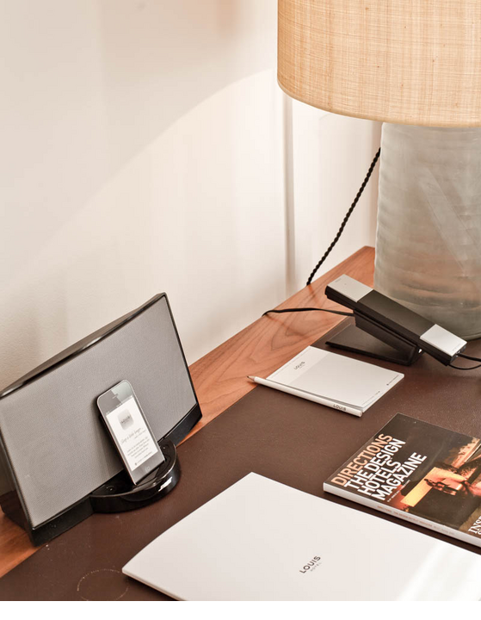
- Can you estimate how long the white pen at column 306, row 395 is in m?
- 0.14 metres
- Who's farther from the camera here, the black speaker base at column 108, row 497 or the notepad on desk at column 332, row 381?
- The notepad on desk
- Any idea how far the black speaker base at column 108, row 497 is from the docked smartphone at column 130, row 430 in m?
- 0.07 metres
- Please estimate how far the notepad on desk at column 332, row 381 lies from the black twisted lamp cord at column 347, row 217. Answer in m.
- 0.36 metres
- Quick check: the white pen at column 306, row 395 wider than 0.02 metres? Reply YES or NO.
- NO
